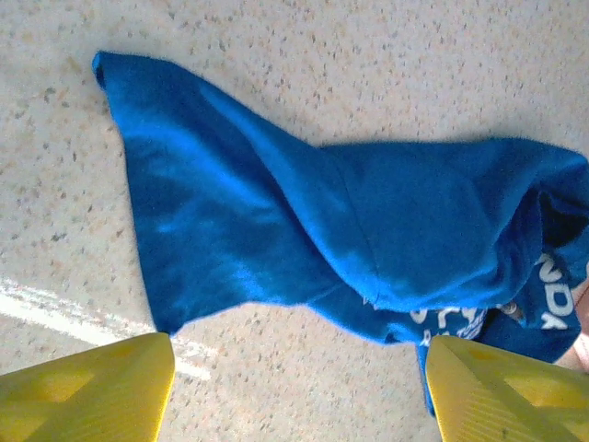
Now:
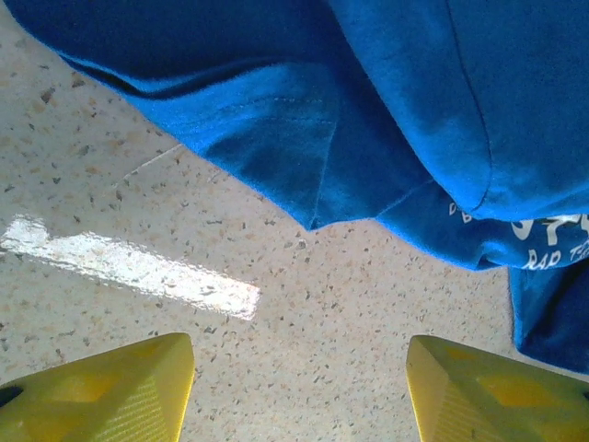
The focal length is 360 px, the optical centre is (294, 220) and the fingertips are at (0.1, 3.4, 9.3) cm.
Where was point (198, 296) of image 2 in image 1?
[182, 357]
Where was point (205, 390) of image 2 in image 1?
[178, 431]
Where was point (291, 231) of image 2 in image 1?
[251, 312]
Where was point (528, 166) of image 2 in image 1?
[402, 279]
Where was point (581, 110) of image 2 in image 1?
[435, 246]
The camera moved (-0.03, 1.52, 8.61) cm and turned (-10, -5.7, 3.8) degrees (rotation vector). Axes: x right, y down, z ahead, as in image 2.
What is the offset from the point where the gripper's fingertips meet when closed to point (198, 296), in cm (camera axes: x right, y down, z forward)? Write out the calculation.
Same point in image 1: (182, 357)
Lens distortion: small
Corrected for the turn = (182, 357) rotated by (10, 5.7, -3.8) degrees = (231, 292)
Disparity in x = 231 - 198 = 33 px
Pixels from centre = 231 - 294 = -63 px
Depth = (focal length · move right - pixels from centre · move ahead) / disparity = (360 · (-0.03) - (-63) · 8.61) / 33 = (-10.8 - (-542.43)) / 33 = 531.63 / 33 = 16.1 cm
Right of the camera = (x - centre x) · depth / focal length = (198 - 294) · 16.1 / 360 = -4.3 cm
Down from the camera = (y - centre y) · depth / focal length = (296 - 220) · 16.1 / 360 = 3.4 cm
From the fingertips = (right, down, depth) - fingertips = (-4.3, 3.4, 16.1) - (0.1, 3.4, 9.3) = (-4.4, 0.0, 6.8) cm
Would the fingertips close on that exact spot? no
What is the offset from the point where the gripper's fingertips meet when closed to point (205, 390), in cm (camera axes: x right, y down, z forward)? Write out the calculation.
Same point in image 1: (178, 431)
Lens distortion: small
Corrected for the turn = (178, 431) rotated by (10, 5.7, -3.8) degrees = (235, 355)
Disparity in y = 355 - 390 = -35 px
Pixels from centre = 355 - 220 = 135 px
Depth = (focal length · move down - pixels from centre · move ahead) / disparity = (360 · 1.52 - 135 · 8.61) / (-35) = (547.2 - 1162.35) / (-35) = -615.15 / (-35) = 17.6 cm
Right of the camera ≈ -4.4 cm
Down from the camera ≈ 8.4 cm
From the fingertips = (right, down, depth) - fingertips = (-4.4, 8.4, 17.6) - (0.1, 3.4, 9.3) = (-4.5, 5.0, 8.3) cm
Would the fingertips close on that exact spot? no
